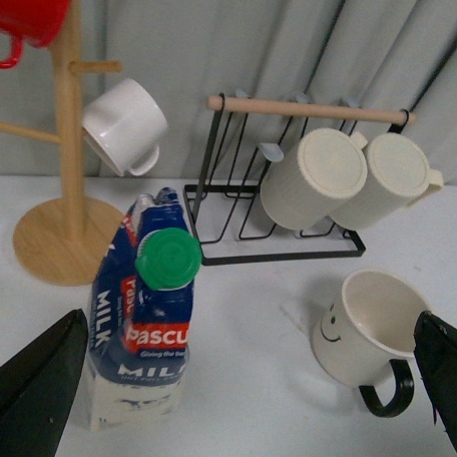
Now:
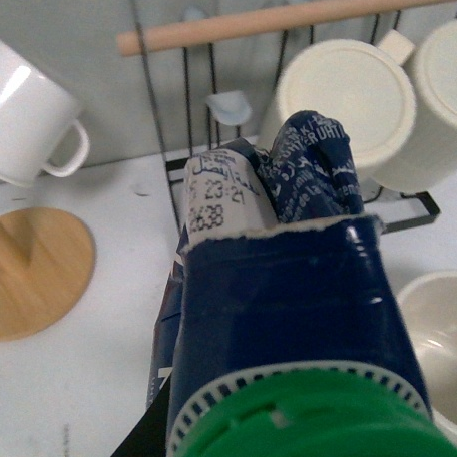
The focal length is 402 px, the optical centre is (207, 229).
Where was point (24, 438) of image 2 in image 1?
hidden
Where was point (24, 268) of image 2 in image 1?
[82, 237]
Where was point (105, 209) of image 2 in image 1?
hidden
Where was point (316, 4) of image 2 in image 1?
[317, 106]
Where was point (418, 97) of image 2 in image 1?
[368, 168]
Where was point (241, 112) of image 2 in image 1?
[279, 155]
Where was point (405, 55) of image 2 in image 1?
[364, 145]
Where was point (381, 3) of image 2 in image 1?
[352, 114]
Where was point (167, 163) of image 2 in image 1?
[186, 186]
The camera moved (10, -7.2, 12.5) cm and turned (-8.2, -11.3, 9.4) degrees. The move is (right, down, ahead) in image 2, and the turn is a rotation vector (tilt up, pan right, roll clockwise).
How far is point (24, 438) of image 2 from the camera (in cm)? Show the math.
Same point in image 1: hidden, so can't triangulate
Depth by eye ≈ 26.7 cm
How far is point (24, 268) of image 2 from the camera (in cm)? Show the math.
Same point in image 1: (82, 237)
Lens distortion: small
Corrected for the turn = (82, 237) rotated by (8.2, 11.3, -9.4) degrees = (163, 193)
Disparity in x = 163 - 24 = 139 px
Pixels from centre = 163 - 207 = -44 px
Depth = (focal length × move right - pixels from centre × move ahead) / disparity = (402 × 10 - (-44) × 12.5) / 139 = (4020 - (-550)) / 139 = 4570 / 139 = 32.9 cm
